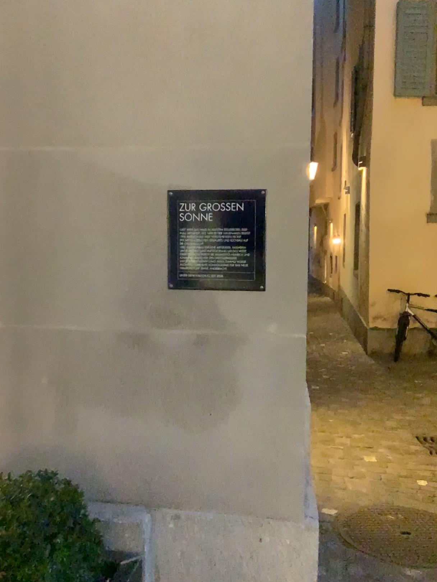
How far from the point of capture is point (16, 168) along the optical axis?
1.69 meters

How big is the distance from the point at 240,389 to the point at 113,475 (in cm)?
48

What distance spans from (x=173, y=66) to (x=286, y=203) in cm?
49

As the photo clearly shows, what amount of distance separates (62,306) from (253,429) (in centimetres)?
67

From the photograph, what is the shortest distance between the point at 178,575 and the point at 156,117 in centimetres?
132

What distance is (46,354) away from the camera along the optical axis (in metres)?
1.72

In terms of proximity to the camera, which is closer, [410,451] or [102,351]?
[102,351]

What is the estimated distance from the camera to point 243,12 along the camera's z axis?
1527 millimetres

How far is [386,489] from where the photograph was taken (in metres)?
3.47

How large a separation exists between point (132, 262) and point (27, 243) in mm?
332

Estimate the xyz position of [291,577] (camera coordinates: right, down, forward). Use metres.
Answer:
(0.21, 0.82, 1.65)

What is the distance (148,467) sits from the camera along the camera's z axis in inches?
66.8

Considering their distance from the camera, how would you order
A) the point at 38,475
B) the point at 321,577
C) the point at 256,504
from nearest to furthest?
1. the point at 38,475
2. the point at 256,504
3. the point at 321,577

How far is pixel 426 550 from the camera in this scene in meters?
2.70

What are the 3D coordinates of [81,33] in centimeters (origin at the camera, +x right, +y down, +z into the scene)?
(-39, -73, 162)

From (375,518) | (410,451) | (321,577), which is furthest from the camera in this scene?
(410,451)

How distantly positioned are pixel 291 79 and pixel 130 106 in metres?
0.46

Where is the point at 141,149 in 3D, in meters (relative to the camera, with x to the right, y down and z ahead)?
(-0.22, -0.40, 1.62)

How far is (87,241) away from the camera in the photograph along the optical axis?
167 centimetres

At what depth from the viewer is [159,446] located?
1685 millimetres

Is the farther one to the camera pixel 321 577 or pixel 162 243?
pixel 321 577

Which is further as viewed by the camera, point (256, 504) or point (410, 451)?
point (410, 451)

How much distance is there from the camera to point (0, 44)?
1.67 metres
